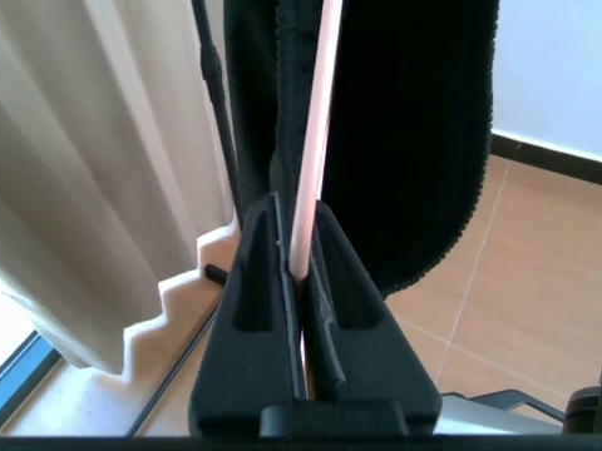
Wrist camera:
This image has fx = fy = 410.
Prompt: I want to know how far the surface at <104, 420> is from the surface at <21, 293>. Give it in centimeters. Digits only.
Response: 50.5

Prompt: I want to know how far the surface at <598, 99> is from the surface at <19, 266>. Give it in centimeters. Digits only.
Response: 155.9

Prompt: I want to know how far the surface at <58, 297> is from the surface at <141, 356>. Give it in centimeters. Digits only.
Response: 39.6

Prompt: Can you tell me which is farther away, the surface at <503, 187> or the surface at <21, 293>?
Response: surface at <503, 187>

Prompt: What depth does the camera see the surface at <598, 99> at, in centimeters? Digits only.
Response: 128.0

Prompt: For this image, determine the depth of the surface at <141, 356>. Give it in centimeters. Digits only.
Response: 115.1

